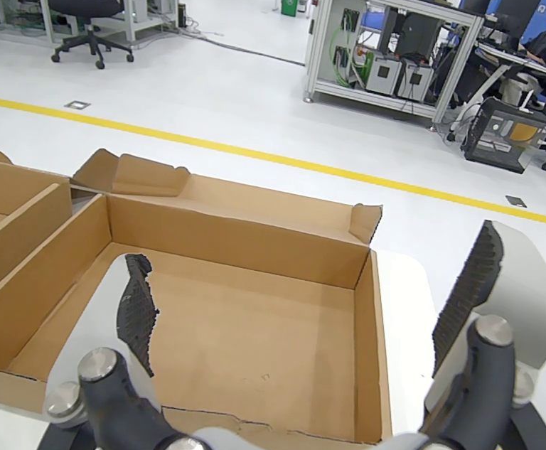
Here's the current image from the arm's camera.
[request] How distant is pixel x=27, y=152 from pixel x=390, y=363? Use m. Reply in plain English.
[reply] The distance of pixel x=390, y=363 from pixel x=27, y=152 is about 2.07 meters.
[request] Where along the depth axis is pixel x=441, y=0, counting from the camera? Use m. Reply in plain English.
[reply] From where the picture was taken, pixel x=441, y=0 is about 2.40 meters away.
[request] Please tell me whether pixel x=183, y=94 or pixel x=233, y=131 is farther from the camera. Reply in plain English.
[reply] Given pixel x=183, y=94 and pixel x=233, y=131, the farther one from the lens is pixel x=183, y=94.
